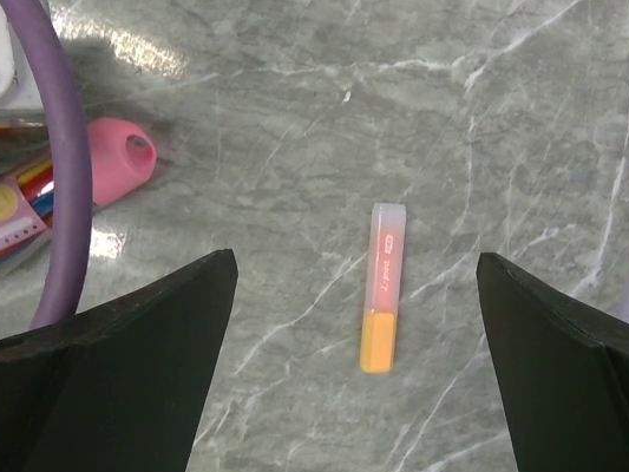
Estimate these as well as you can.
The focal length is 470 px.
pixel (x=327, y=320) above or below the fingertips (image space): below
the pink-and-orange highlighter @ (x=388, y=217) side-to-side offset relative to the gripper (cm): right 1.7
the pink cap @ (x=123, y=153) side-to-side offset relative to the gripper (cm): left 13.2
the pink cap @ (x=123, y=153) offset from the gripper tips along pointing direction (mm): 103
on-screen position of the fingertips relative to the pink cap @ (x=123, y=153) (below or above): below
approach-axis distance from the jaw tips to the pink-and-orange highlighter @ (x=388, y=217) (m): 0.111
